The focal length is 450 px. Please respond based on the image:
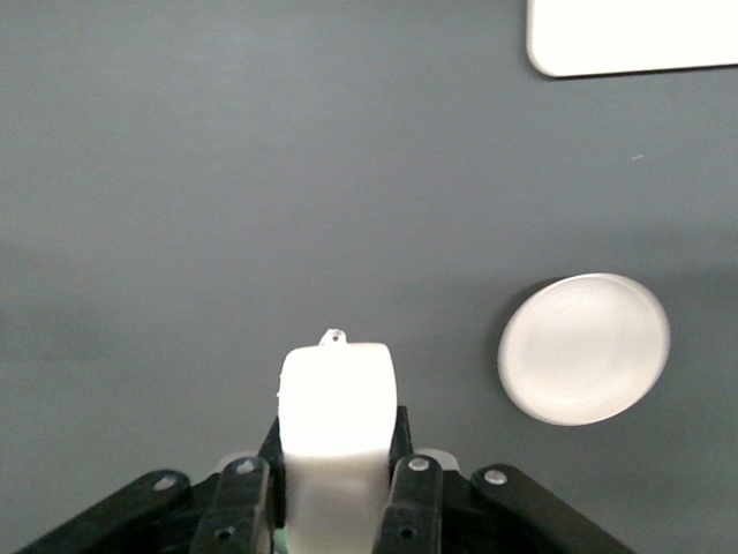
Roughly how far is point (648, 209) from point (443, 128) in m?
0.259

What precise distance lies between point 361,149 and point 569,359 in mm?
366

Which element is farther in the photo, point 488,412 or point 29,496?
point 29,496

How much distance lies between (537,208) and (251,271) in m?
0.347

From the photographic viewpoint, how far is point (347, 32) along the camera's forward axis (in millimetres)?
471

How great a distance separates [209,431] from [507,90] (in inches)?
22.19

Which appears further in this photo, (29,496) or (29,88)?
(29,496)

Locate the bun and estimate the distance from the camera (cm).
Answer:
[339,404], 13.1 cm

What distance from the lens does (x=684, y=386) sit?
0.577 metres

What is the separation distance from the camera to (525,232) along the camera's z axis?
0.526 meters

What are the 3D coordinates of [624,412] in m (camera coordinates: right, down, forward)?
(0.334, 0.173, 0.589)

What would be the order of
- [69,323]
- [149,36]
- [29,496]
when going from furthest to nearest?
1. [29,496]
2. [69,323]
3. [149,36]

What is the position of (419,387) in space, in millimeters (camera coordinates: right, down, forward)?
(61, 137, 582)

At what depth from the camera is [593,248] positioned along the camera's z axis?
0.530m

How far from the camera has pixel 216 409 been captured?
23.36 inches

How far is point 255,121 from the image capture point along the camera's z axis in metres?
0.496

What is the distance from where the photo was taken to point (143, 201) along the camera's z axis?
0.520 meters

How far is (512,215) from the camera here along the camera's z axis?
1.708 feet
